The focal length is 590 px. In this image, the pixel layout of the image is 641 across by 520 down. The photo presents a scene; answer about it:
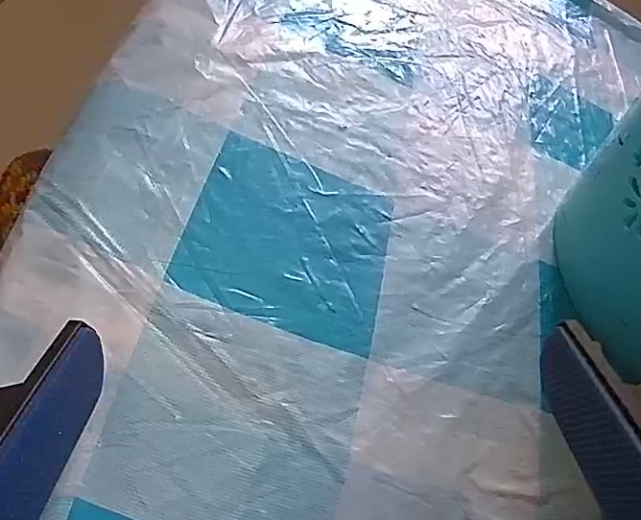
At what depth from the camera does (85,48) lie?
73.3 centimetres

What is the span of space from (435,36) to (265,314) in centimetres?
15.4

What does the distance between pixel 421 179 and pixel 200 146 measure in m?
0.073

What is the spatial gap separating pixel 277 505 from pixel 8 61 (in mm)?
753

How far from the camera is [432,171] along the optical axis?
193 mm

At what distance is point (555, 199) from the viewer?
210 millimetres

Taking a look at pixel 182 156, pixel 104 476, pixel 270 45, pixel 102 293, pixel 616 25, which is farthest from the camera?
pixel 616 25

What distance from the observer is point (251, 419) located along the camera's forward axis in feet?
0.429

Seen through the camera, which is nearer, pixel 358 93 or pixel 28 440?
pixel 28 440

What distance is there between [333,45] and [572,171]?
0.359 ft

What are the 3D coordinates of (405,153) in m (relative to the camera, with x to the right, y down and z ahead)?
(0.028, -0.035, 0.193)

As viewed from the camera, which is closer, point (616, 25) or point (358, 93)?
point (358, 93)

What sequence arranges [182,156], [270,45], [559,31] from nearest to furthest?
[182,156] < [270,45] < [559,31]

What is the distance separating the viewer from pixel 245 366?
5.39 inches

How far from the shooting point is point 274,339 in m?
0.143

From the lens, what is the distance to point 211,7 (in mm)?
197

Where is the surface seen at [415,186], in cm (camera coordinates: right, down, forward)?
(3.1, -2.3, 18.7)

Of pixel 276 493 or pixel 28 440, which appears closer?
pixel 28 440

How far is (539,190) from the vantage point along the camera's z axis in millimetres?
210

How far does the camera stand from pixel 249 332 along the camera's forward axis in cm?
14.2

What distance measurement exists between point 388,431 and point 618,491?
0.066 metres

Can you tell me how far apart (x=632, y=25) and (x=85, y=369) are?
36.7cm

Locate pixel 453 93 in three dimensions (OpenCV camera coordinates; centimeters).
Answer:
(5.2, -6.4, 22.1)
